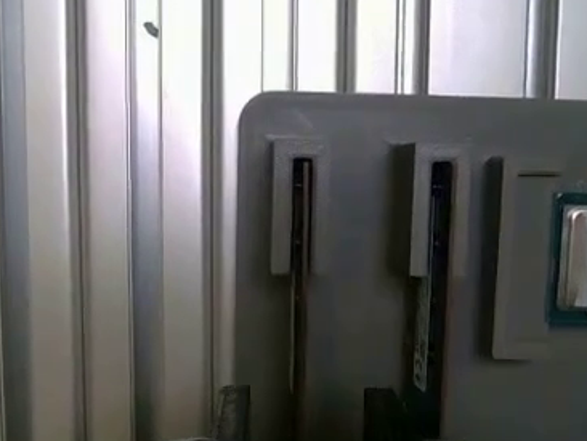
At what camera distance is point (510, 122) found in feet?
0.614

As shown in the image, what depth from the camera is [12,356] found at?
0.617ft

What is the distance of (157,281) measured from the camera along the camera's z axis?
19.0 centimetres

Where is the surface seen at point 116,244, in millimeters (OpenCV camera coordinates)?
(-53, 7, 189)

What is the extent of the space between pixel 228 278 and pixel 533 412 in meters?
0.102

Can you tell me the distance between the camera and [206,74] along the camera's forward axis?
0.188m

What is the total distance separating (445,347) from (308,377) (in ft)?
0.132

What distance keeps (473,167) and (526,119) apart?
22 mm

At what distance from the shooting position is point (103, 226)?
18.8 cm

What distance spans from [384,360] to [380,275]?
0.084ft

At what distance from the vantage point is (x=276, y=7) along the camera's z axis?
0.188m

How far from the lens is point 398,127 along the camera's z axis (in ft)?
0.602

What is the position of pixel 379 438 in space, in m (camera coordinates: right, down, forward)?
(0.019, 0.049, 0.142)

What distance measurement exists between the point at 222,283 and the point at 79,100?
69 millimetres

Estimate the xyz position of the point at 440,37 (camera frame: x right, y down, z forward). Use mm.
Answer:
(44, -54, 192)

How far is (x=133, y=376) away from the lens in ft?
0.628

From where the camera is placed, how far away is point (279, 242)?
6.80 inches

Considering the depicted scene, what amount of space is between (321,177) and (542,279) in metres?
0.070
